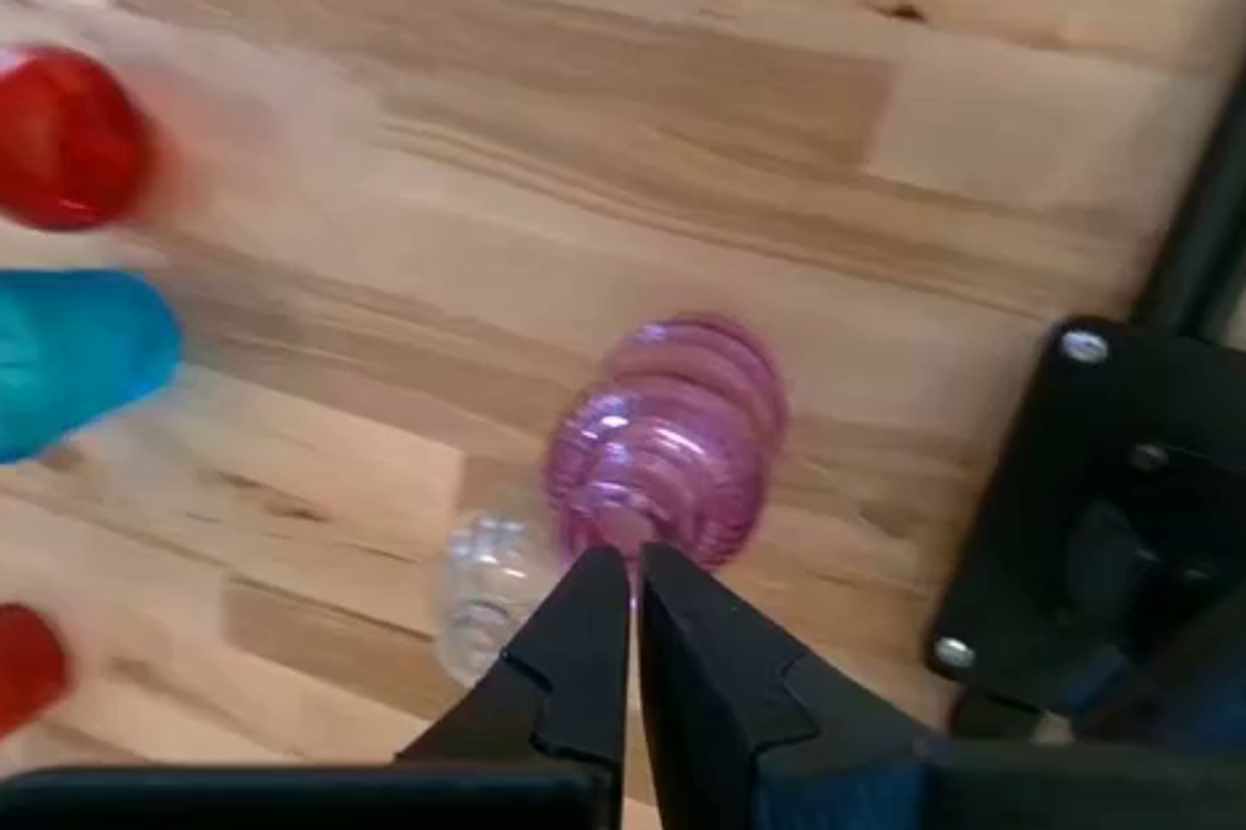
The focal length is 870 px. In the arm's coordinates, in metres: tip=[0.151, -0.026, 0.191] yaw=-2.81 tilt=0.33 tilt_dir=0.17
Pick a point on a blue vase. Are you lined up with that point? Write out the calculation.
Blue vase: at (22, 350)
Where the gripper would land: (776, 317)
Error right in the picture ≈ -0.243 m
Error up in the picture ≈ -0.012 m
Picture right, in the arm's axes = (cos(yaw), sin(yaw)) = (cos(-2.81), sin(-2.81)) = (-0.946, -0.326)
Picture up, in the arm's axes = (-sin(yaw), cos(yaw)) = (0.326, -0.946)
Move = error right · picture right + error up · picture up = -0.243 · (-0.946, -0.326) + (-0.012) · (0.326, -0.946) = (0.226, 0.091) m
Target = tip + move = (0.151, -0.026) + (0.226, 0.091) = (0.377, 0.065) m
Length of the move = √(0.226² + 0.091²) = 0.244 m
Lined up (within 0.02 m)? 0.244 ≥ 0.02, so no
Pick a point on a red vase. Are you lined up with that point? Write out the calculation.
Red vase: at (28, 137)
Where the gripper would land: (776, 317)
Error right in the picture ≈ -0.255 m
Error up in the picture ≈ 0.058 m
Picture right, in the arm's axes = (cos(yaw), sin(yaw)) = (cos(-2.81), sin(-2.81)) = (-0.946, -0.326)
Picture up, in the arm's axes = (-sin(yaw), cos(yaw)) = (0.326, -0.946)
Move = error right · picture right + error up · picture up = -0.255 · (-0.946, -0.326) + 0.058 · (0.326, -0.946) = (0.260, 0.028) m
Target = tip + move = (0.151, -0.026) + (0.260, 0.028) = (0.411, 0.002) m
Length of the move = √(0.260² + 0.028²) = 0.262 m
Lined up (within 0.02 m)? 0.262 ≥ 0.02, so no
